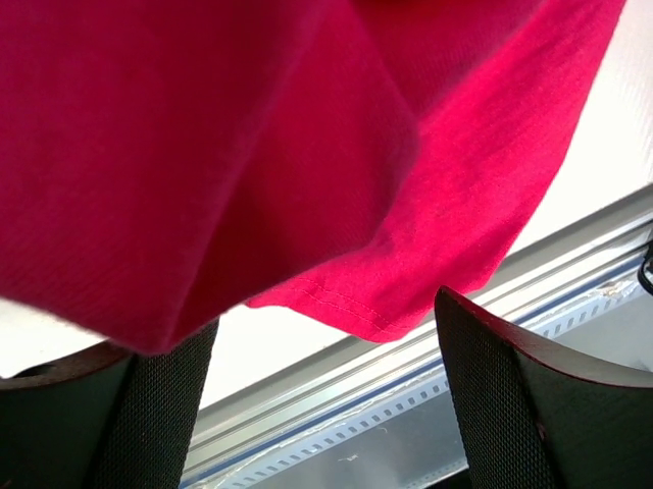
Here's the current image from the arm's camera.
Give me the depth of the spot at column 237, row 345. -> That's 8 inches.
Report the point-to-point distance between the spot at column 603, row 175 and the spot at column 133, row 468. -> About 9 inches, straight-line.
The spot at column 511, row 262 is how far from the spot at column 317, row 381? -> roughly 6 inches
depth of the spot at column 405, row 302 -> That's 7 inches.
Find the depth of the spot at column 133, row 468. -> Close to 3 inches.
